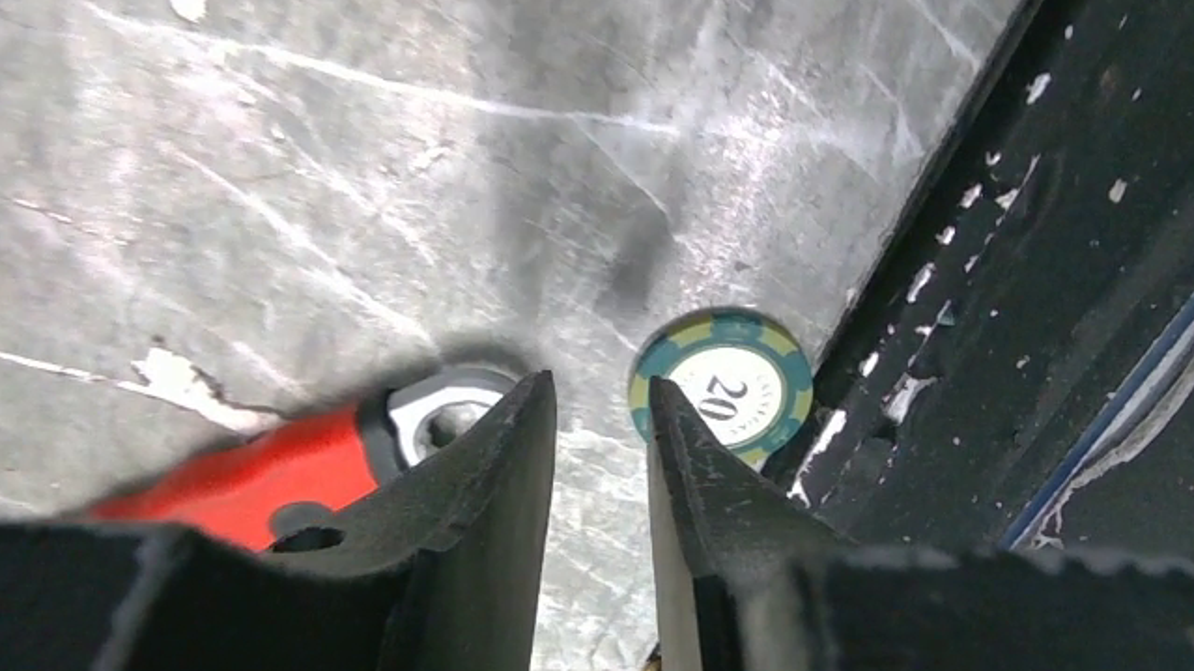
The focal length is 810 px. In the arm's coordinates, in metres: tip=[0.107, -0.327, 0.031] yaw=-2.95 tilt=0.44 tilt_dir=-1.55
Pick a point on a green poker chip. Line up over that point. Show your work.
Green poker chip: pixel (725, 352)
Going straight down, the gripper lands at: (596, 337)
Gap right in the picture ≈ 0.026 m
Gap up in the picture ≈ 0.000 m
Picture right, in the arm's axes = (cos(yaw), sin(yaw)) = (cos(-2.95), sin(-2.95)) = (-0.982, -0.190)
Picture up, in the arm's axes = (-sin(yaw), cos(yaw)) = (0.190, -0.982)
Move = gap right × picture right + gap up × picture up = 0.026 × (-0.982, -0.190) + 0.000 × (0.190, -0.982) = (-0.026, -0.005) m
New position = tip + move = (0.107, -0.327) + (-0.026, -0.005) = (0.081, -0.332) m
Length of the move = √((-0.026)² + (-0.005)²) = 0.026 m
Lined up to begin with (within 0.02 m)? 0.026 ≥ 0.02, so no
